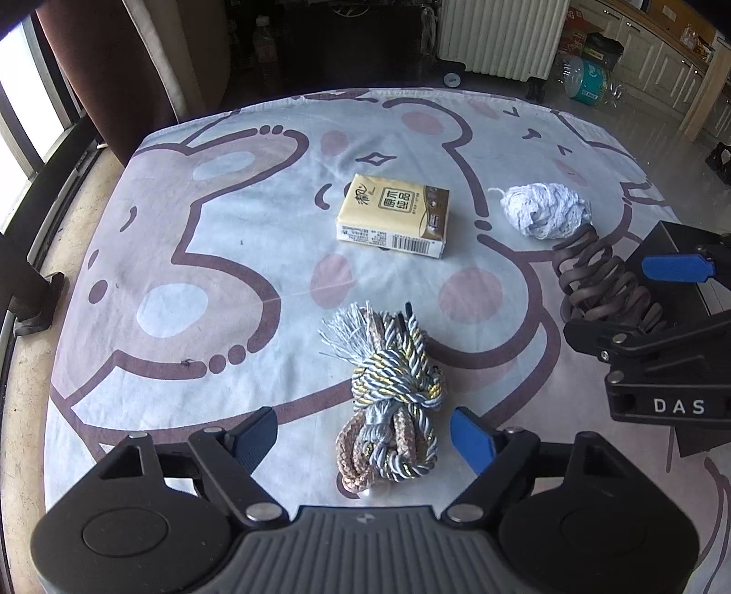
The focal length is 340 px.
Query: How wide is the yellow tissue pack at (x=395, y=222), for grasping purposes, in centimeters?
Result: about 7.3 cm
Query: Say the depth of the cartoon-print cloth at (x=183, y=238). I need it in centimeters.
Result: about 24.9 cm
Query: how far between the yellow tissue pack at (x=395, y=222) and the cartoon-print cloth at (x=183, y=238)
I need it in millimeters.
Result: about 175 mm
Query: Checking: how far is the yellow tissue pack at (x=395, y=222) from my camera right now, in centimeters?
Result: about 21.7 cm
